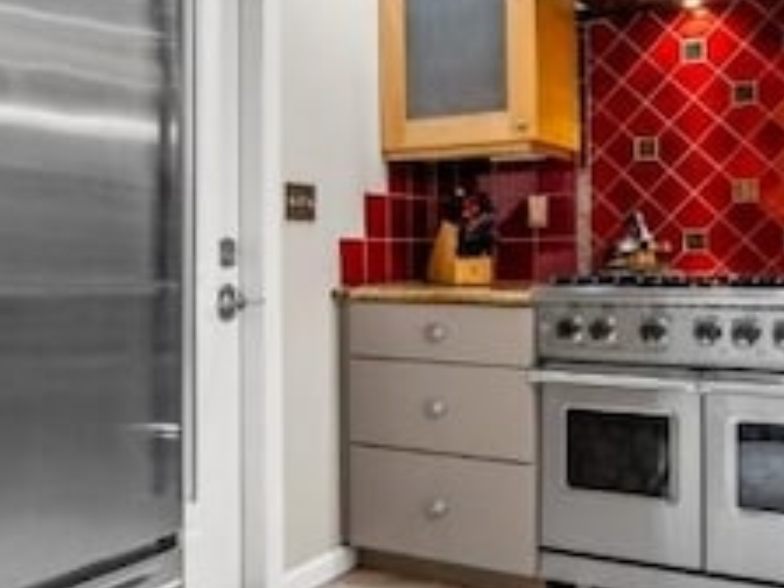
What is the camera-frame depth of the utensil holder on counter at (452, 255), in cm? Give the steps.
Edge pixels: (429, 260), (493, 260)
Actual span across the view ≈ 21.4 cm
Span in the image = 493 - 429 = 64 px
Focal length ≈ 990 px
Depth = focal length × actual span / span in the image = 990 × 21.4 / 64 = 331.0 cm
